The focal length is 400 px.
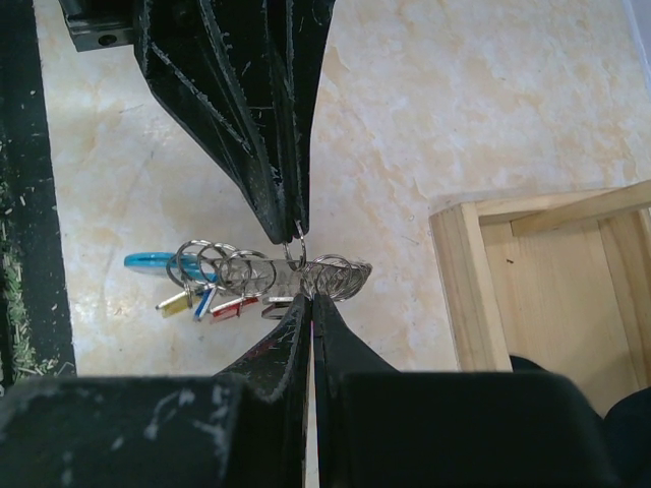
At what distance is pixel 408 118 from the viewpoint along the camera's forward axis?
40.1 centimetres

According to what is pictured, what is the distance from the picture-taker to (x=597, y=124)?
0.49 m

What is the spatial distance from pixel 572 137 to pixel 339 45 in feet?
0.99

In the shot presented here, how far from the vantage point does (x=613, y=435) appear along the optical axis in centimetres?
31.4

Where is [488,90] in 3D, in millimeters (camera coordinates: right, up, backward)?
(183, 175, -443)

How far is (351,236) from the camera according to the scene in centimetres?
35.9

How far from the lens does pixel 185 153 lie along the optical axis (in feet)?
1.07

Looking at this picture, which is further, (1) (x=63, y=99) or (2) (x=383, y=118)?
(2) (x=383, y=118)

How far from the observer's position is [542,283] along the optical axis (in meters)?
0.41

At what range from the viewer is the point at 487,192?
0.42 m

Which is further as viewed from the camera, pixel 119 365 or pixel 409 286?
pixel 409 286

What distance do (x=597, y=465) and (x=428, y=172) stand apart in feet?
1.27

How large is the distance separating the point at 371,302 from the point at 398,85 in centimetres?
22.2

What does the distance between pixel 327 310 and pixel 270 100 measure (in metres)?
0.07

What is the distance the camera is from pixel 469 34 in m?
0.45

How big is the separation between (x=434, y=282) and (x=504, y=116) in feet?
0.70

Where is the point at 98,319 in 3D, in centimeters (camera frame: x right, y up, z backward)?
(-16.3, -5.2, -28.4)

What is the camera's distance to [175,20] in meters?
0.12

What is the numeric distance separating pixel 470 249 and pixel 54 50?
1.211 ft

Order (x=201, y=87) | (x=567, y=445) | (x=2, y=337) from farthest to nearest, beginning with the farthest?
(x=2, y=337) → (x=201, y=87) → (x=567, y=445)

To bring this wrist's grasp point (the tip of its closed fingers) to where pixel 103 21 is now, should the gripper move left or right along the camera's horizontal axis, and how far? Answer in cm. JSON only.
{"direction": "left", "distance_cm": 7.0}

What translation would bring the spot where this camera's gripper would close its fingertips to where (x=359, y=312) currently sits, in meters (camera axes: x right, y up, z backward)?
(0.034, -0.037, -0.199)

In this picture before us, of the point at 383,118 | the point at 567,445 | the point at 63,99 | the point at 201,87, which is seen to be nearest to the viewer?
the point at 567,445

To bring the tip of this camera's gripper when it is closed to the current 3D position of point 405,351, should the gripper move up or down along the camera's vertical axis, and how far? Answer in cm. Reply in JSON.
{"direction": "down", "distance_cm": 7.3}

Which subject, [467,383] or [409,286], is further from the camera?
[409,286]

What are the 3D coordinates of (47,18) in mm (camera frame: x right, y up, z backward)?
(-219, 180, -310)

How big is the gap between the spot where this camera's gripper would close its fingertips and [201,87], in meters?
0.08
